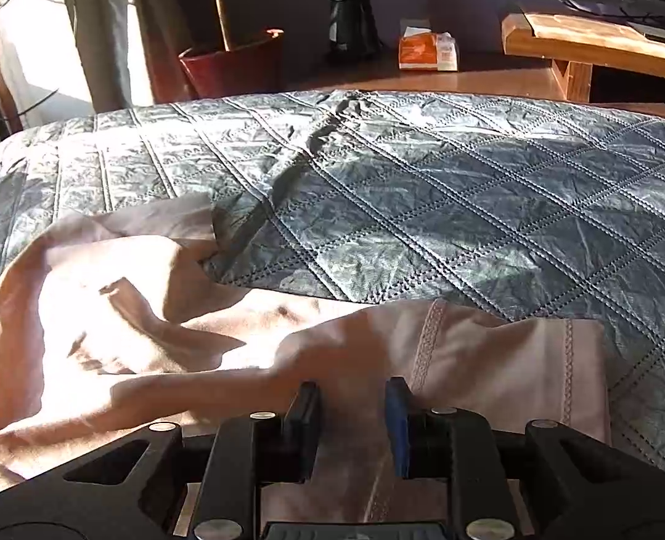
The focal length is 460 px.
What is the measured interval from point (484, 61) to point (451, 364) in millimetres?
1016

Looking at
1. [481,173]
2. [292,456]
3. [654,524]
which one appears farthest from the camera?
[481,173]

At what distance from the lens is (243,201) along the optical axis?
296mm

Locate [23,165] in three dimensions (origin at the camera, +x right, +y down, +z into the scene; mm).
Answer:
(-380, -131, 463)

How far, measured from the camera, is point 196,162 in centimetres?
36.0

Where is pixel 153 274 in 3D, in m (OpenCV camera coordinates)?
(-0.088, 0.002, 0.216)

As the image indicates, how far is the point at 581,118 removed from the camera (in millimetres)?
332

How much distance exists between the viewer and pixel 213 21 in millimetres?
1096

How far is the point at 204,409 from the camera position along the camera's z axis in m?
0.138

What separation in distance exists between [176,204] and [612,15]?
1030 millimetres

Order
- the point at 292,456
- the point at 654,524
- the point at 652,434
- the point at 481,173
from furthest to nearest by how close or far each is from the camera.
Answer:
the point at 481,173 → the point at 652,434 → the point at 292,456 → the point at 654,524

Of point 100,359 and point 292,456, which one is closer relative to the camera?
point 292,456

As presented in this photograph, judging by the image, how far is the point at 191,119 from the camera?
422 millimetres

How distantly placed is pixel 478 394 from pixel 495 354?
16mm

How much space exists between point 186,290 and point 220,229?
0.229 ft

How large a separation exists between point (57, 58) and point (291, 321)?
123.6 centimetres

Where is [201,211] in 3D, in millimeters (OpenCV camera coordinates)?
(-81, -36, 276)

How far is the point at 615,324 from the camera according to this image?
17.6 cm

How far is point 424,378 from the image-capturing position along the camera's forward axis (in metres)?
0.145

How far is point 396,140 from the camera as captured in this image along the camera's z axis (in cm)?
34.1

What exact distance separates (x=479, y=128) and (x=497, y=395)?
26.3cm

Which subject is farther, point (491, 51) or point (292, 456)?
point (491, 51)

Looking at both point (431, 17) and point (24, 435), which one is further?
point (431, 17)
